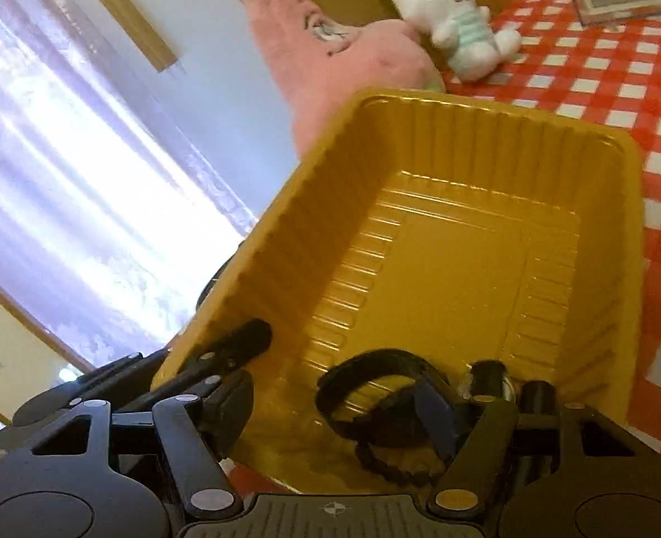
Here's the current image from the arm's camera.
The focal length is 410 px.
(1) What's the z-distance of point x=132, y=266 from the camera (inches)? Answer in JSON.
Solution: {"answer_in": 47.9}
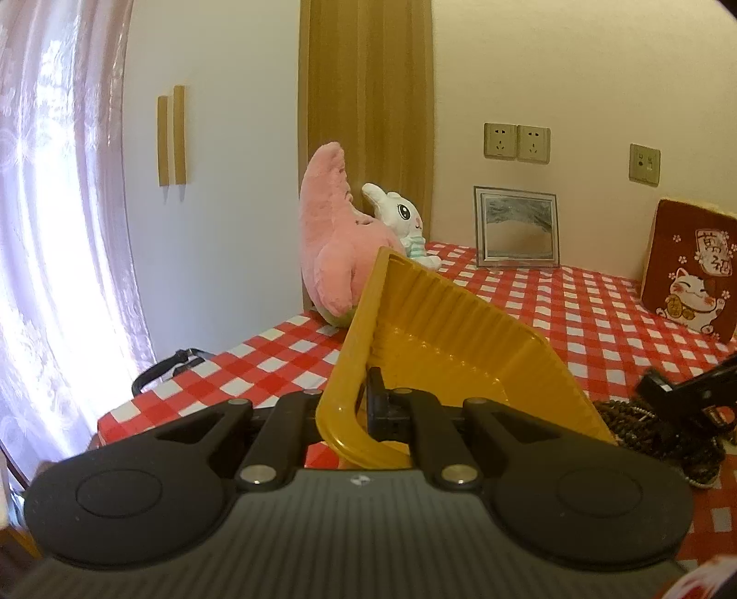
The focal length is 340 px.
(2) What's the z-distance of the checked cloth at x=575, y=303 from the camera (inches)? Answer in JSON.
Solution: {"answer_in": 21.4}
